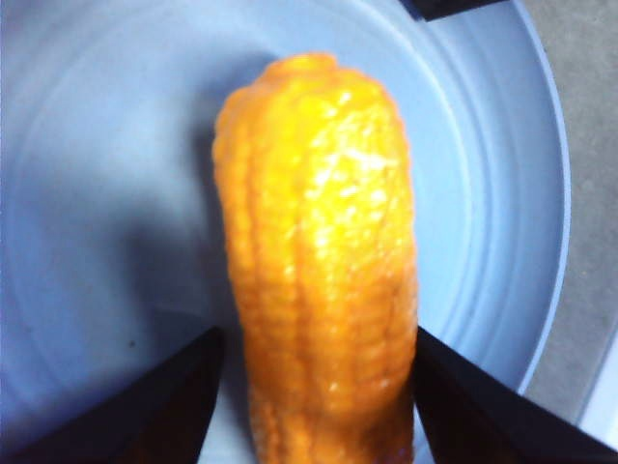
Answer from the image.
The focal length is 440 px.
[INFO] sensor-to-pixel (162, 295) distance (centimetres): 12.5
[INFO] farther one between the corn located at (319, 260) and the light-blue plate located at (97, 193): light-blue plate
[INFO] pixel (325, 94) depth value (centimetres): 8.8
